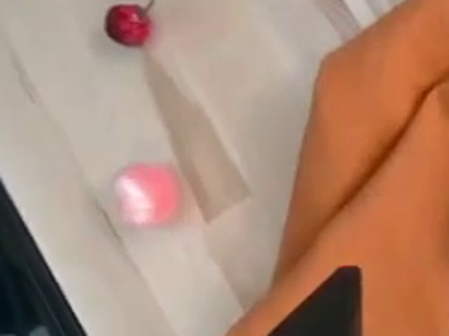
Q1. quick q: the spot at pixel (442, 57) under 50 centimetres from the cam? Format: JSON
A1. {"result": true}

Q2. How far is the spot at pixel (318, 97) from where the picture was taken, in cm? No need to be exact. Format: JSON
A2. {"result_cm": 26}

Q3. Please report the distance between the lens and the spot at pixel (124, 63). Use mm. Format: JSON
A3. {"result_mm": 348}

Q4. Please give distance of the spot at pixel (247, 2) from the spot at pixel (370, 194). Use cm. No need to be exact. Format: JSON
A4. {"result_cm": 12}

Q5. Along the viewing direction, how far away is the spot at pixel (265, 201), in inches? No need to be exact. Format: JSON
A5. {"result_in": 12}

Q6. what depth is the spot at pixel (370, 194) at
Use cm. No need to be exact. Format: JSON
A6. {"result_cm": 25}

